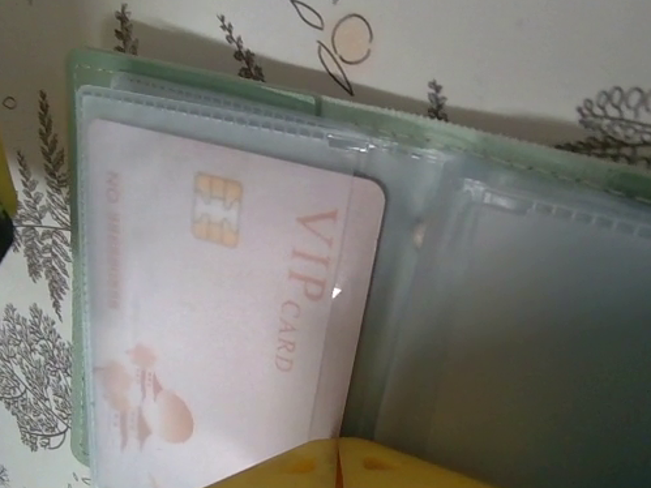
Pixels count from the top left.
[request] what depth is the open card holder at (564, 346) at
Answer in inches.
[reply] 2.7in.
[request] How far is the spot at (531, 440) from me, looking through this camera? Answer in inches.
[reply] 2.9in.
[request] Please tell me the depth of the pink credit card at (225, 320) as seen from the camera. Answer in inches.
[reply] 3.7in.
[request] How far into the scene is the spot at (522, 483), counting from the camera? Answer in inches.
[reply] 3.0in.
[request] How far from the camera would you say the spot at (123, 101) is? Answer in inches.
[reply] 3.7in.
